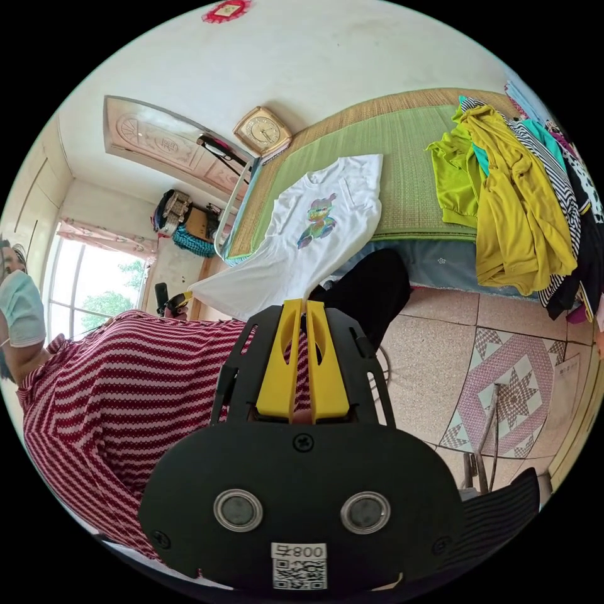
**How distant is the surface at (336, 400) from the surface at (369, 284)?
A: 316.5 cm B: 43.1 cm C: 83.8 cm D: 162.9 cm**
B

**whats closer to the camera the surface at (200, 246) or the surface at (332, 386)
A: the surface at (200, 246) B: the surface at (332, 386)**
B

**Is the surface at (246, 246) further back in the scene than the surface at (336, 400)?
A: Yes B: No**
A

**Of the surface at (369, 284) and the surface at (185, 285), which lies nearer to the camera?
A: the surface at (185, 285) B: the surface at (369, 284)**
B

